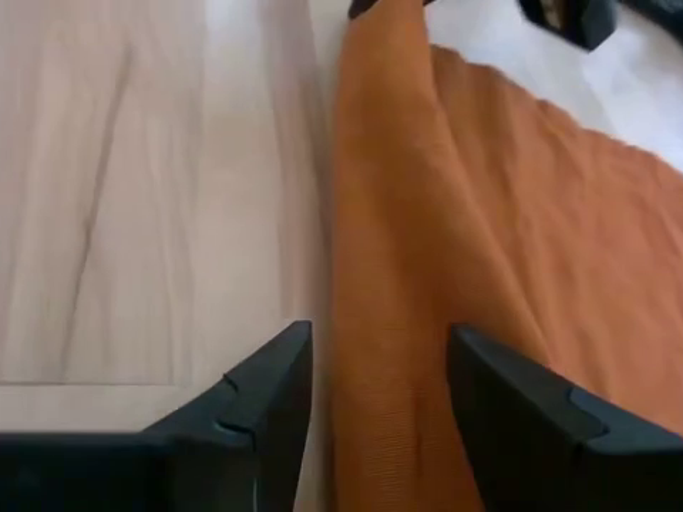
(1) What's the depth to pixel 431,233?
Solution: Around 13.6 centimetres.
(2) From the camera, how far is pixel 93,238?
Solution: Around 11.5 centimetres.
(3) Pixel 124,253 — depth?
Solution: Around 11.7 centimetres.
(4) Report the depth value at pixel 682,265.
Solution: Around 25.0 centimetres.
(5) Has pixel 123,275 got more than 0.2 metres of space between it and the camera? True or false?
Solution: False.
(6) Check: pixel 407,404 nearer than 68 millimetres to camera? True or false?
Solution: False.
